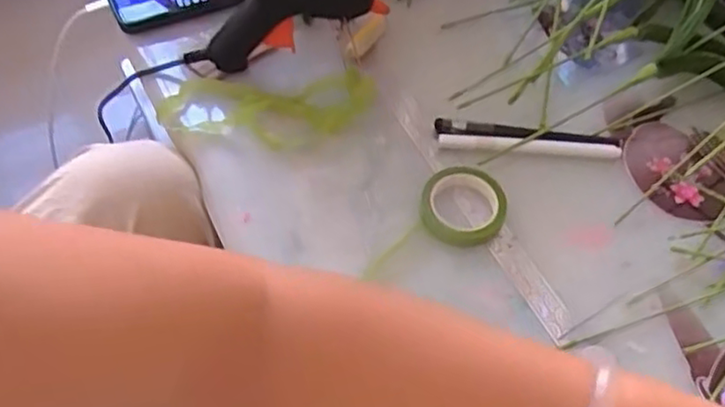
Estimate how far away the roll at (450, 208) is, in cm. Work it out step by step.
Opposite edges: (419, 206), (507, 206)
Physical size ≈ 6.2 cm
Size in the image = 507 - 419 = 88 px
Focal length ≈ 650 px
Distance = focal length × physical size / size in the image = 650 × 6.2 / 88 = 45.8 cm
